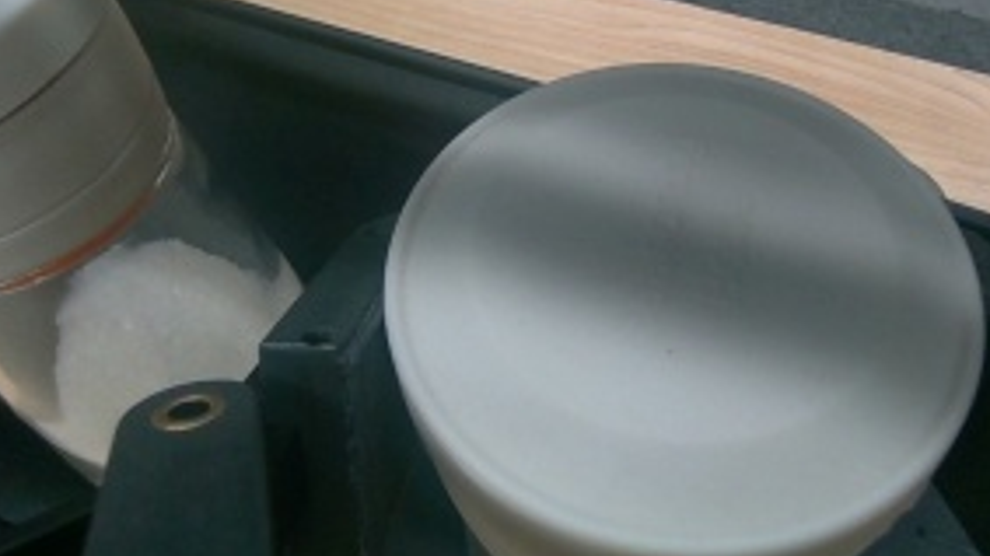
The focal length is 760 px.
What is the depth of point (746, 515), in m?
0.061
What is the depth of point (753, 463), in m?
0.063
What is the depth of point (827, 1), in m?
1.425
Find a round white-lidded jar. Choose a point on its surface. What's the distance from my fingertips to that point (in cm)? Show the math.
Where the fingertips would meet: at (646, 254), depth ≈ 11.2 cm
Round white-lidded jar: at (687, 309), depth ≈ 7.2 cm
Ahead = object depth - fingertip depth = 7.2 - 11.2 = -4.0 cm
Right of the fingertips ≈ 0.1 cm
Down from the fingertips ≈ 0.3 cm
Total distance = √(ahead² + right² + down²) = √((-4.0)² + 0.1² + 0.3²) = 4.0 cm
